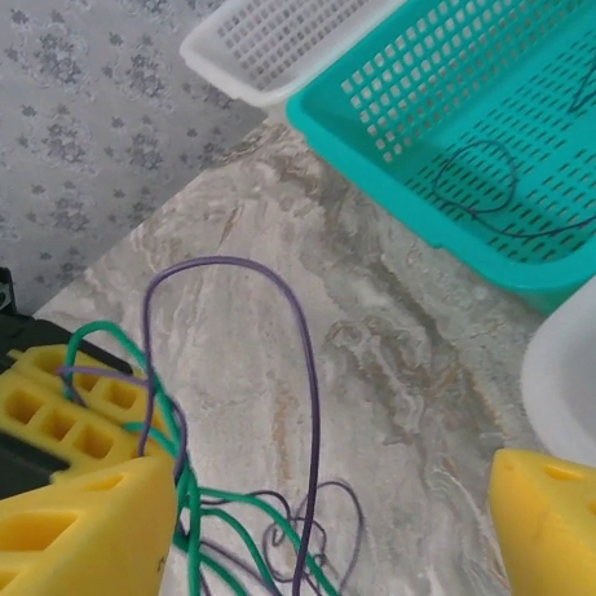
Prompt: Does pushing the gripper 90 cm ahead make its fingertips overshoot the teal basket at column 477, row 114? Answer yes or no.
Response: yes

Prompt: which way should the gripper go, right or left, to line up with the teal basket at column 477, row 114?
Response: right

